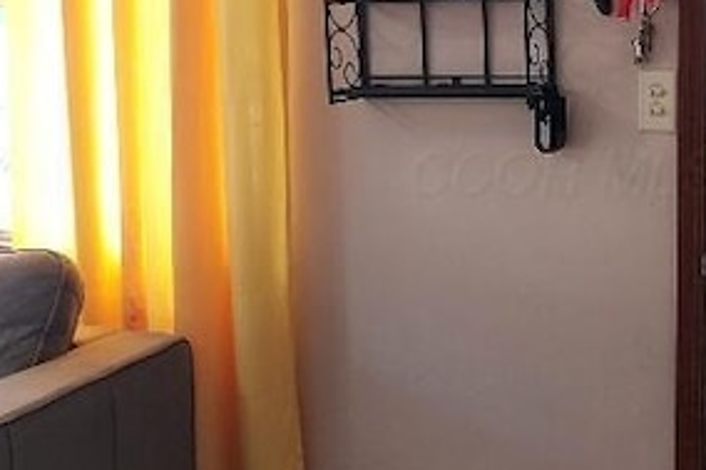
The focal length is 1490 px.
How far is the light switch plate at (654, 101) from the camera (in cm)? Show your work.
Endpoints: (656, 69), (656, 133)
Physical size ~ 12.5 cm
Apparent size = 133 - 69 = 64 px
Depth = focal length * physical size / apparent size = 1490 * 12.5 / 64 = 291.0 cm
